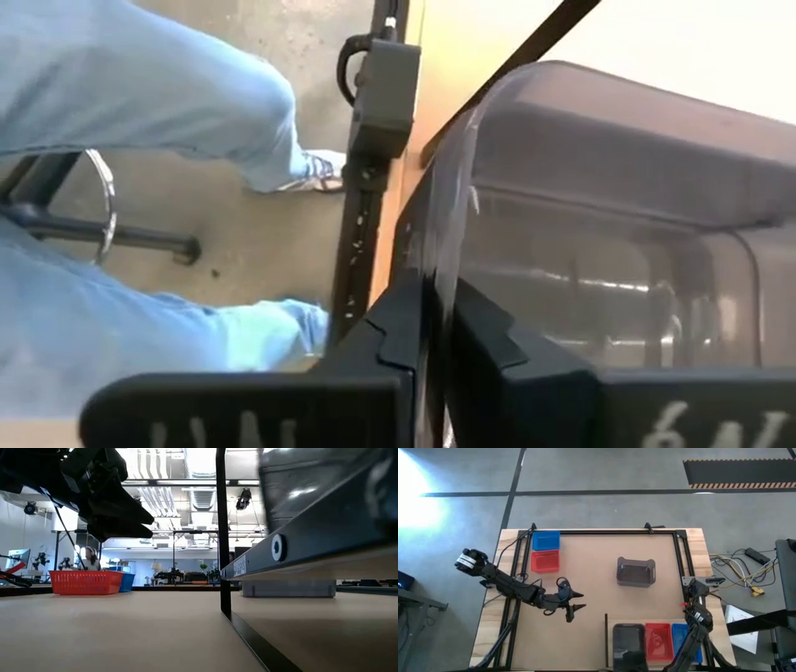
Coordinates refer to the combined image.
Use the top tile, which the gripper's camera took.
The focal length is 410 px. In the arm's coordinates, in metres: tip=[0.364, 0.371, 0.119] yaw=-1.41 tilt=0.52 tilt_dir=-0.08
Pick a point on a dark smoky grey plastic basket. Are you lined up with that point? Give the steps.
Dark smoky grey plastic basket: pixel (598, 250)
Going straight down, the gripper lands at: (386, 285)
Offset right in the picture ~ 0.100 m
Offset up in the picture ~ 0.018 m
Picture right, in the arm's axes = (cos(yaw), sin(yaw)) = (cos(-1.41), sin(-1.41)) = (0.160, -0.987)
Picture up, in the arm's axes = (-sin(yaw), cos(yaw)) = (0.987, 0.160)
Move = offset right * picture right + offset up * picture up = 0.100 * (0.160, -0.987) + 0.018 * (0.987, 0.160) = (0.034, -0.096) m
Target = tip + move = (0.364, 0.371) + (0.034, -0.096) = (0.398, 0.275) m
Length of the move = sqrt(0.034**2 + (-0.096)**2) = 0.102 m
Lined up (within 0.02 m)? 0.102 >= 0.02, so no
